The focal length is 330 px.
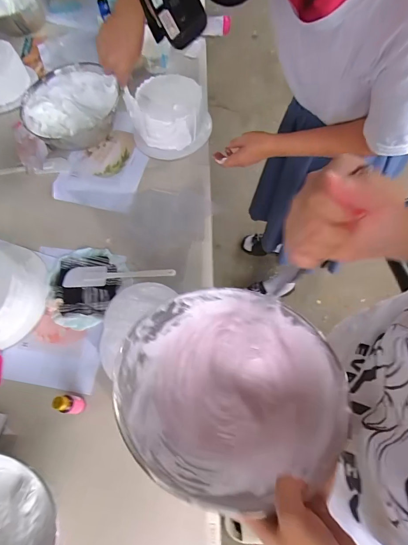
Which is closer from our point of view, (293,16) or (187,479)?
(187,479)

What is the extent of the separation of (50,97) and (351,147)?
0.725 meters

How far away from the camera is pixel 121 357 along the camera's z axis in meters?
0.349

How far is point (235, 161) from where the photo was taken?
0.729m

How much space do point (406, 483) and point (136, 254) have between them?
0.595 metres

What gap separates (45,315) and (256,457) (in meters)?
0.517

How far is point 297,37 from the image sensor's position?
1.709 feet

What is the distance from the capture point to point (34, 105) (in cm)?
83.2

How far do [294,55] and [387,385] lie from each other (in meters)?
0.507

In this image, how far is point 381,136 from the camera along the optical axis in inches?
22.09

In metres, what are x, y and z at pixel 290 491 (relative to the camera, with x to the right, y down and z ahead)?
(0.073, 0.185, 0.264)

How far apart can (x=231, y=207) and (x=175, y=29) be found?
1.037 m

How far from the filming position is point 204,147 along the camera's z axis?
835 mm

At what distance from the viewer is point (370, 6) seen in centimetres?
44.8

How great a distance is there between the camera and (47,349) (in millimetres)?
638

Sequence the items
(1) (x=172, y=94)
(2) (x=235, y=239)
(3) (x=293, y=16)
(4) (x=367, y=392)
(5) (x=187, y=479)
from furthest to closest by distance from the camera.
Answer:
(2) (x=235, y=239) > (1) (x=172, y=94) > (3) (x=293, y=16) > (4) (x=367, y=392) > (5) (x=187, y=479)

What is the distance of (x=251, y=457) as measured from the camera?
356 millimetres

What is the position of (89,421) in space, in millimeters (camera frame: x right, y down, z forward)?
(-205, 269, 554)

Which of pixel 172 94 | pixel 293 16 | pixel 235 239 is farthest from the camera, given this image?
pixel 235 239

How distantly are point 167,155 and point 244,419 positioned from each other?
668 mm

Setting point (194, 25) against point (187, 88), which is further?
point (187, 88)

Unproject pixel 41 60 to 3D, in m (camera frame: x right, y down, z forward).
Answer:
(-0.482, -0.619, 1.018)

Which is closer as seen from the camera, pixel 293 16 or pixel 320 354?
pixel 320 354
